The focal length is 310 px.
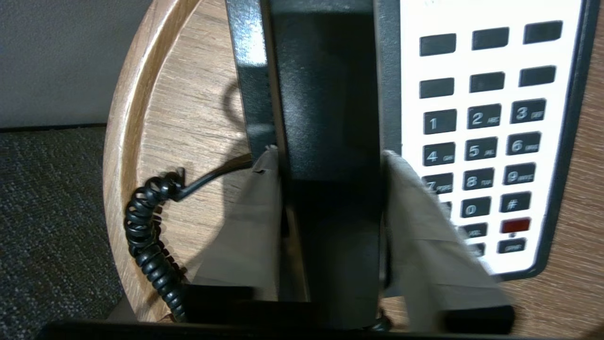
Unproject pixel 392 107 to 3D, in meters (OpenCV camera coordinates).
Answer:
(0.042, -0.030, 0.150)

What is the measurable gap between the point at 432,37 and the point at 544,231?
13.2 centimetres

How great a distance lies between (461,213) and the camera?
17.3cm

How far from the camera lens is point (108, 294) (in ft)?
1.204

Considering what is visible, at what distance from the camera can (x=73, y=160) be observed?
453 mm

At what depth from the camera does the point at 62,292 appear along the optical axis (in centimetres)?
31.8

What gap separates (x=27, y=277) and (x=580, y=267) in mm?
478

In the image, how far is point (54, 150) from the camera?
0.432 metres

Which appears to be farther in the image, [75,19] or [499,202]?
[75,19]

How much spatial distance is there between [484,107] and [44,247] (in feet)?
1.404

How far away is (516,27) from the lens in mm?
143

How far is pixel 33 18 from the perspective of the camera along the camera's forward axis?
245 millimetres

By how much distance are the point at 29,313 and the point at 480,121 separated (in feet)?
1.289

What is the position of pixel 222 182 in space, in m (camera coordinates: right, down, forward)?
(-0.052, 0.007, 0.195)

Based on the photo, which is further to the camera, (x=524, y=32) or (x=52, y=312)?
(x=52, y=312)

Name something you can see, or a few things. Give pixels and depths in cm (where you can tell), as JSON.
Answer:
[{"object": "keys", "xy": [485, 118], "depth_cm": 15.7}, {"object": "phone handset", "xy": [331, 118]}]

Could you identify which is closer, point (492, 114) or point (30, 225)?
point (492, 114)

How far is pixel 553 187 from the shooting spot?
0.172m
